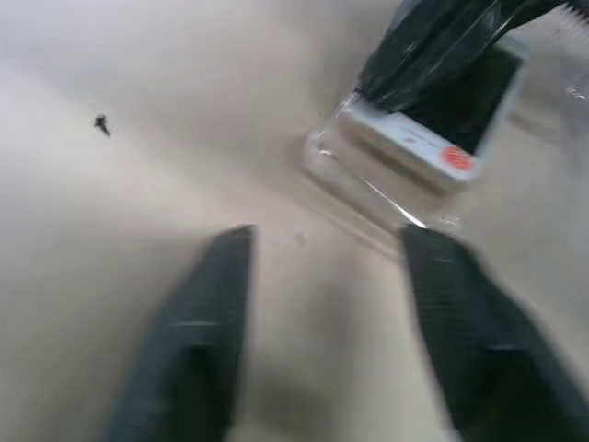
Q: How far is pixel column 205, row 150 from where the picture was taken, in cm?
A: Somewhere near 12.0cm.
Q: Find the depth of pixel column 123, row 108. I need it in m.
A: 0.118m from the camera.
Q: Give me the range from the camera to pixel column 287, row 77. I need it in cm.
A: Maybe 14.4cm.
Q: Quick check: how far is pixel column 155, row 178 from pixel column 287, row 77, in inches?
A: Best guess: 2.7in.
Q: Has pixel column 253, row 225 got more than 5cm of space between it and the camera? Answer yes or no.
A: Yes
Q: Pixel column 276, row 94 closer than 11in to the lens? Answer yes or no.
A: Yes
